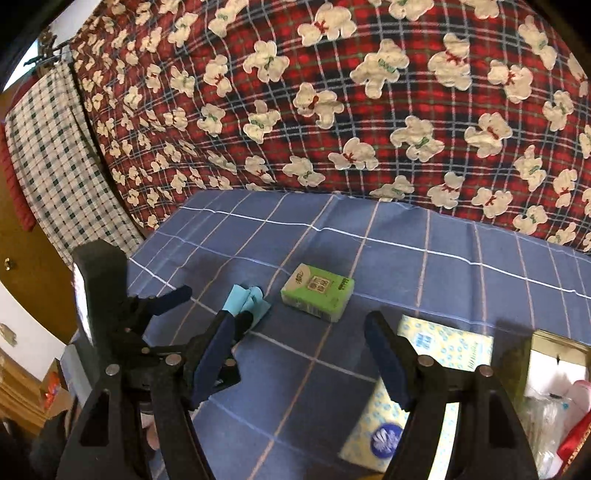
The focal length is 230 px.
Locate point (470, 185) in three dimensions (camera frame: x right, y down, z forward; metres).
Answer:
(0.263, -0.105, 0.262)

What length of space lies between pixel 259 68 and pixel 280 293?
0.318 metres

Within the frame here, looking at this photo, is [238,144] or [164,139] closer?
[238,144]

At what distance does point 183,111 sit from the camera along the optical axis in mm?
344

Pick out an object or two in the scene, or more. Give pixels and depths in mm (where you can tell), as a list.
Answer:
- yellow-and-blue tissue pack [450, 347]: 138 mm
- gold tin box [562, 345]
- green tissue pack [318, 295]: 233 mm
- teal cloth [246, 301]: 256 mm

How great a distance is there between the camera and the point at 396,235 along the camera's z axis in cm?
30.4

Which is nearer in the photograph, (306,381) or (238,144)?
(306,381)

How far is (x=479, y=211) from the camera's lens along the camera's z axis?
11.21 inches

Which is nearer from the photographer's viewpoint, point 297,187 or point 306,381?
point 306,381

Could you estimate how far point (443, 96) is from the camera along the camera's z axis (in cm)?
18.4

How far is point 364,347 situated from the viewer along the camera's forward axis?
21.0 cm

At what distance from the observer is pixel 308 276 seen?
25.2 cm

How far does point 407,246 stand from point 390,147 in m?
0.142

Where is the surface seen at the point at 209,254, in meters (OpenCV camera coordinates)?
(-0.146, 0.000, 0.355)

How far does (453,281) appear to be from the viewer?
0.770 ft

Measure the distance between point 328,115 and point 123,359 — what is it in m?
0.344

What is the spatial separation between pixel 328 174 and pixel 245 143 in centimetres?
16.0

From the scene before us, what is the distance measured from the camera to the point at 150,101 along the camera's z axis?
0.340m
